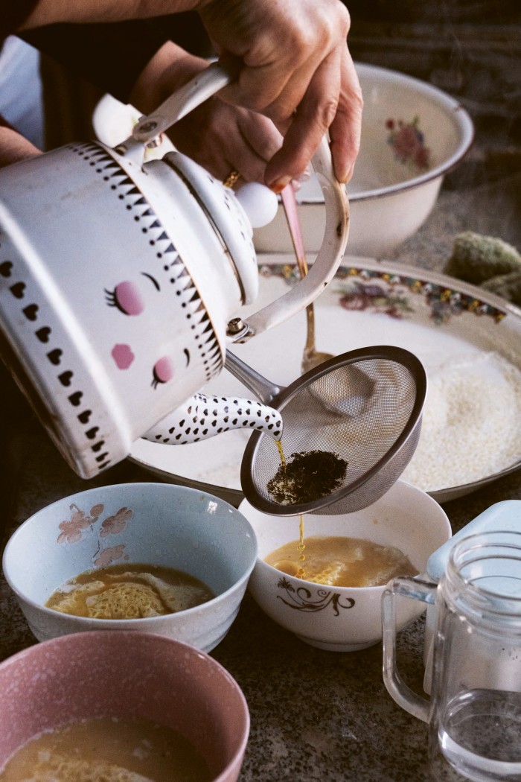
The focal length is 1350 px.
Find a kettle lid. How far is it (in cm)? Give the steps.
Position in the image: (222, 219)
Opposite edges: (175, 150), (256, 296)
Size in the image = √((256 - 175)² + (296 - 150)²) = 167 px
True size ≈ 7.7 cm
Depth = focal length × true size / size in the image = 1350 × 7.7 / 167 = 62.2 cm
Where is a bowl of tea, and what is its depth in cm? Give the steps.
Position in the image: (344, 565)
Opposite edges: (256, 601), (448, 521)
Size in the image = √((448 - 256)² + (601 - 521)²) = 208 px
True size ≈ 11.8 cm
Depth = focal length × true size / size in the image = 1350 × 11.8 / 208 = 76.6 cm
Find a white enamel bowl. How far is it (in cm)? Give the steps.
Position in the image: (387, 167)
Opposite edges: (315, 251), (447, 94)
Size in the image = √((447 - 315)² + (251 - 94)²) = 205 px
True size ≈ 18.5 cm
Depth = focal length × true size / size in the image = 1350 × 18.5 / 205 = 121.8 cm
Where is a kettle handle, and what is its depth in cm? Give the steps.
Position in the image: (322, 173)
Opposite edges: (184, 86), (320, 293)
Size in the image = √((320 - 184)² + (293 - 86)²) = 248 px
True size ≈ 12.4 cm
Depth = focal length × true size / size in the image = 1350 × 12.4 / 248 = 67.5 cm
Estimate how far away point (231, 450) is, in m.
0.891
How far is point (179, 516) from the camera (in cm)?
76.0
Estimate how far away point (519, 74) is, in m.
1.560
